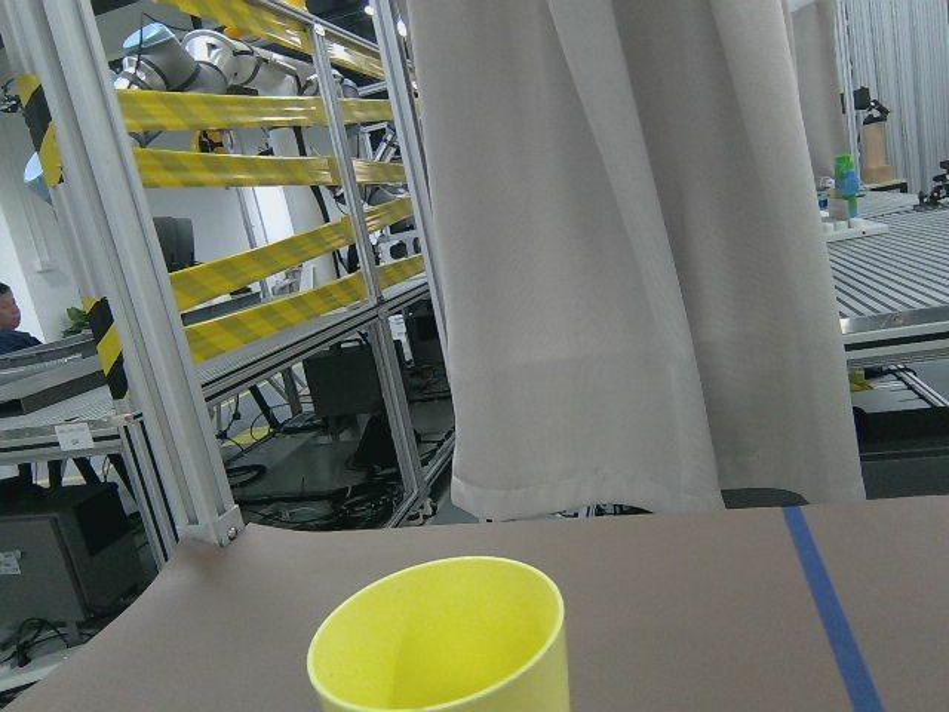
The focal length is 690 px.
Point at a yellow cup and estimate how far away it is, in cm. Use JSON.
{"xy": [450, 634], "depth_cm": 23.7}
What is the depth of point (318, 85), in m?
2.114
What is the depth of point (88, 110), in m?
0.416
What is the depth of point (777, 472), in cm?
95.5
